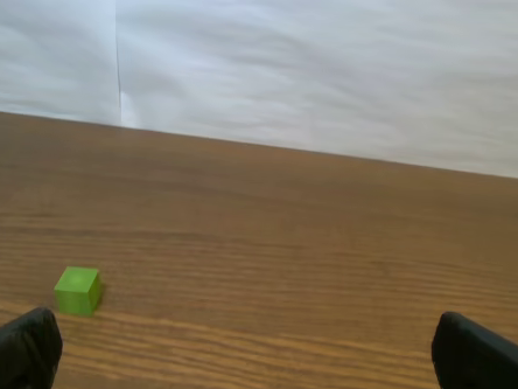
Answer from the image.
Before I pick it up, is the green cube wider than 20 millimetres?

yes

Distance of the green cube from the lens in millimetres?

299 millimetres

